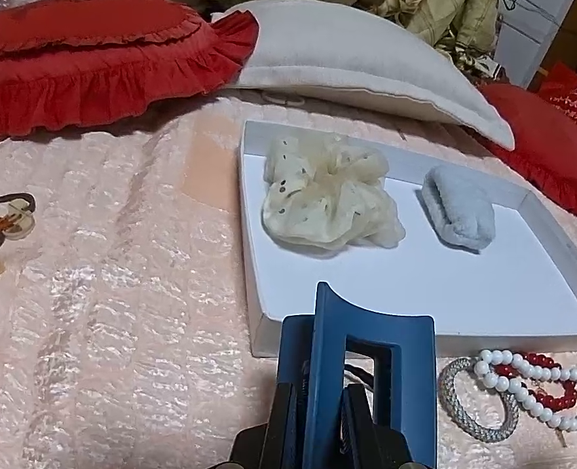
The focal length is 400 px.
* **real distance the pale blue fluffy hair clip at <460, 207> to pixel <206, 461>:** 10.6 inches
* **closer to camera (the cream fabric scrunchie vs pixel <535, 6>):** The cream fabric scrunchie
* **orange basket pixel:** Not in view
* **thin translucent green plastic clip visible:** No
